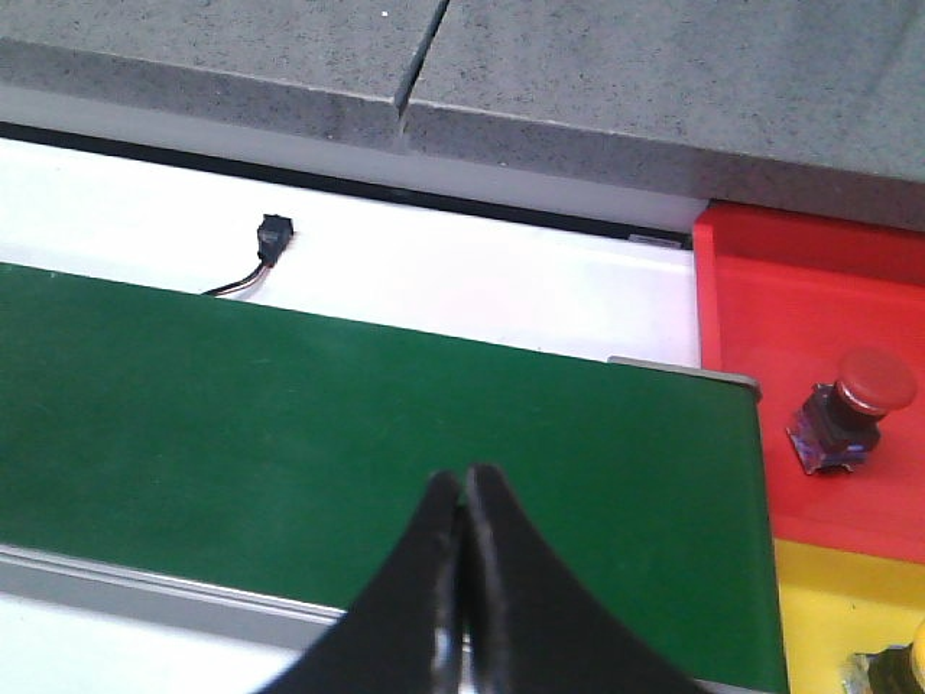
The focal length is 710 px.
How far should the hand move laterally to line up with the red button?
Should be 20.8 centimetres to the right.

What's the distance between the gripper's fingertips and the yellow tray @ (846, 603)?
Approximately 33.5 centimetres.

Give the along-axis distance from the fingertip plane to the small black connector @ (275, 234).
About 39.4 centimetres.

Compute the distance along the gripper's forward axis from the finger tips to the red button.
That'd be 23.8 centimetres.

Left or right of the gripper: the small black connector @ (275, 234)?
Pretty sure it's left.

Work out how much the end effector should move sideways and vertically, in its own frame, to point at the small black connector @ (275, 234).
It's 13.4 centimetres to the left and 4.2 centimetres down.

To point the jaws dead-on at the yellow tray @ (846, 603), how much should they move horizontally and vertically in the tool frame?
To line the gripper up with the yellow tray @ (846, 603) in its own frame, it should move 19.4 centimetres to the right and 18.8 centimetres down.

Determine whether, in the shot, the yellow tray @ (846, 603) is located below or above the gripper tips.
The yellow tray @ (846, 603) appears below the gripper tips in the shot.

